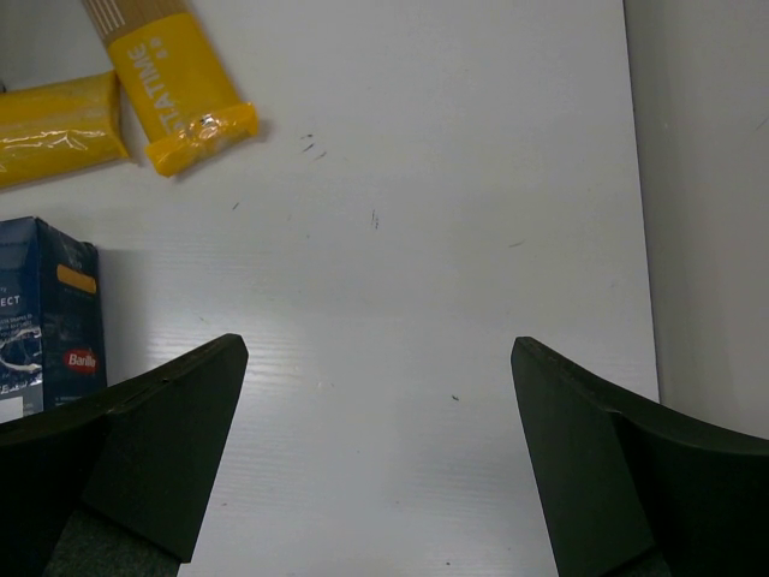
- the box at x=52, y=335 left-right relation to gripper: left
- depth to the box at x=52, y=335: 12.0 inches
